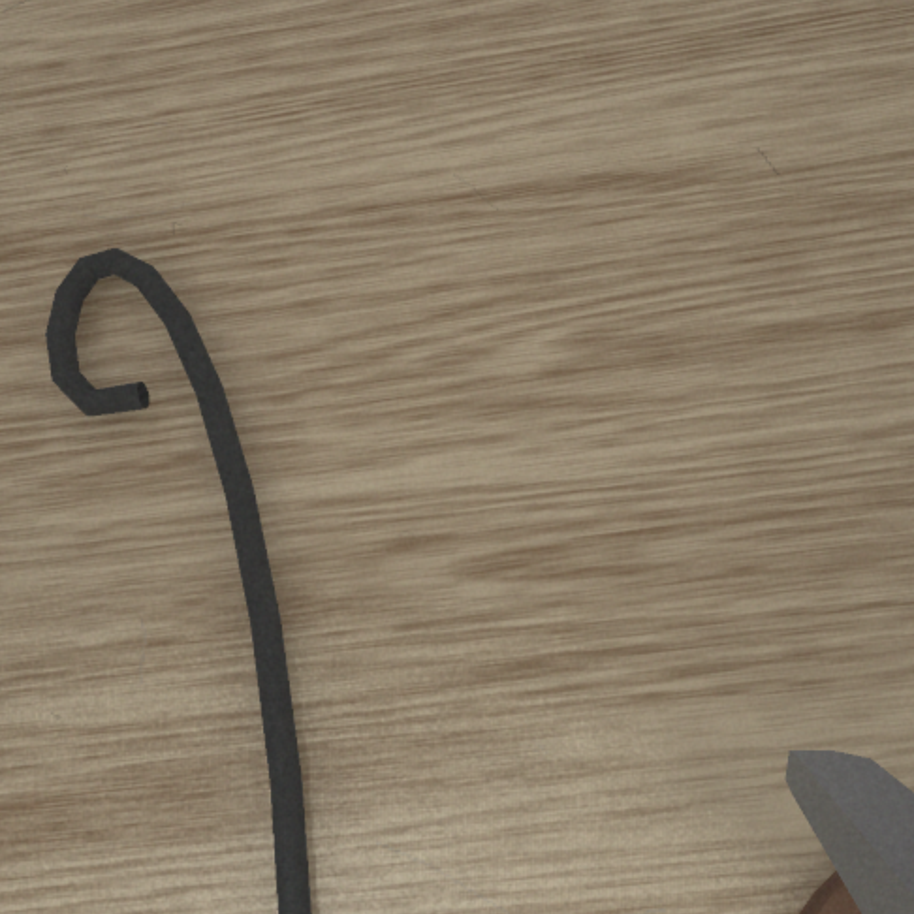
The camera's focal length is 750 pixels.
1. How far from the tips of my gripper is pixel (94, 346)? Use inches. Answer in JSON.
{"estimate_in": 3.8}
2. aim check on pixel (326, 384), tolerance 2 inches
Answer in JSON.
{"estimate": true}
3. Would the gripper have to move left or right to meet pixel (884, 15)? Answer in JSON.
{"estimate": "right"}
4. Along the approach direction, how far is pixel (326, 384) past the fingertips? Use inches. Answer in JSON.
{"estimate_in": 2.5}
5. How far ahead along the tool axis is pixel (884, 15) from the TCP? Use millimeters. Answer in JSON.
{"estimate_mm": 90}
